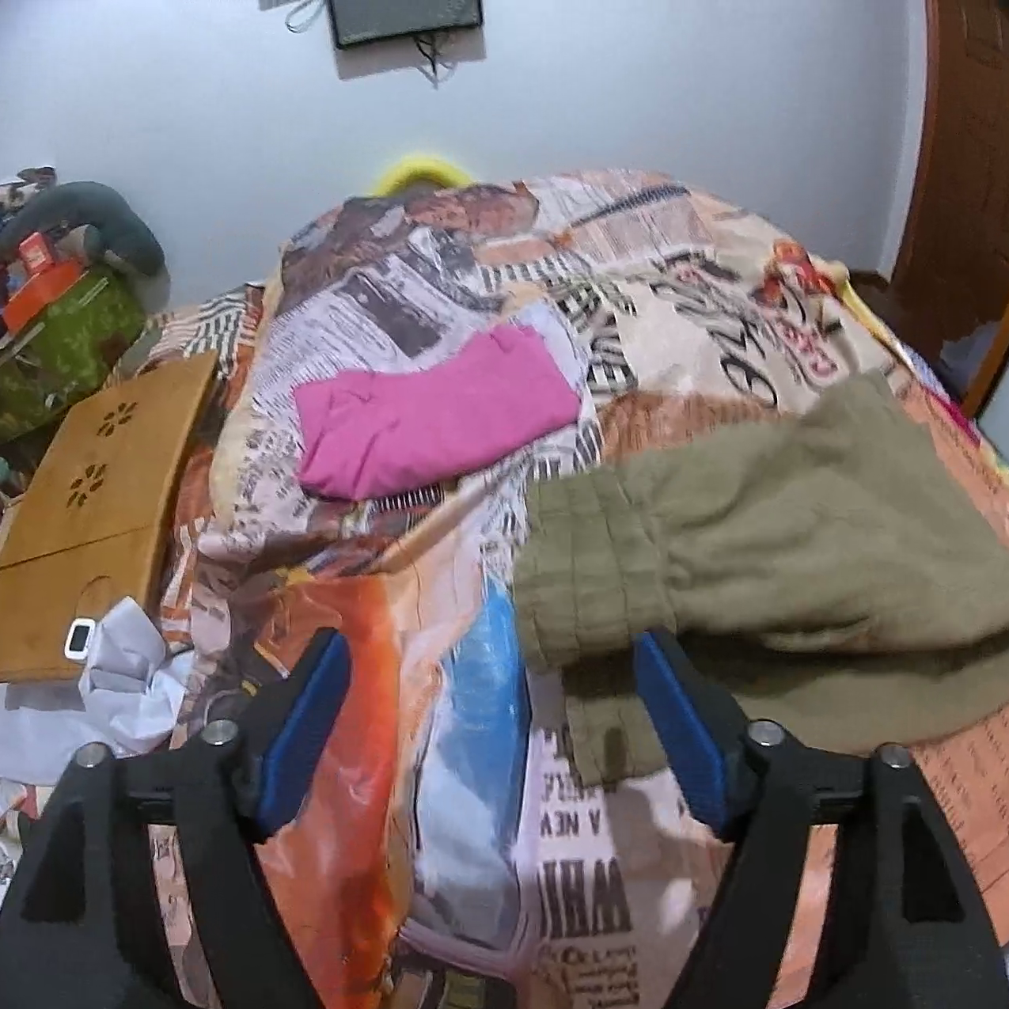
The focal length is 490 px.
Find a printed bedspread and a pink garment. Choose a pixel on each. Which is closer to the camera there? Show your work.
Printed bedspread: pixel (449, 880), depth: about 14.9 cm
Pink garment: pixel (378, 434), depth: about 41.1 cm
Depths: 14.9 < 41.1
Closer to the camera: printed bedspread
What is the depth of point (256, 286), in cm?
79.4
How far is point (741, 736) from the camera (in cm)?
7.0
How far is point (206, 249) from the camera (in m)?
1.165
